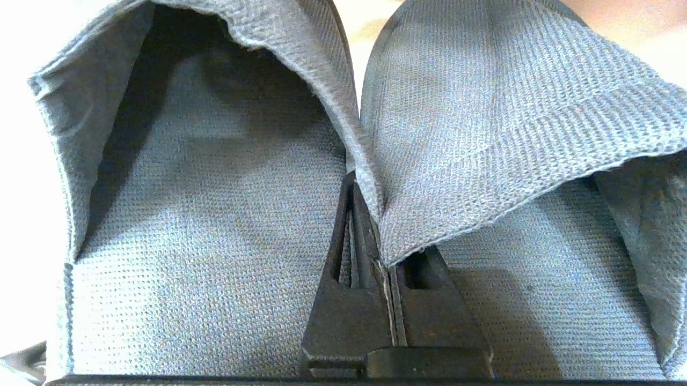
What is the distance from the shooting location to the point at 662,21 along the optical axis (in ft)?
1.340

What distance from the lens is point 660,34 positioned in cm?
41.0

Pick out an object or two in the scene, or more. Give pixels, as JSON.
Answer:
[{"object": "light blue-grey slippers", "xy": [204, 214]}]
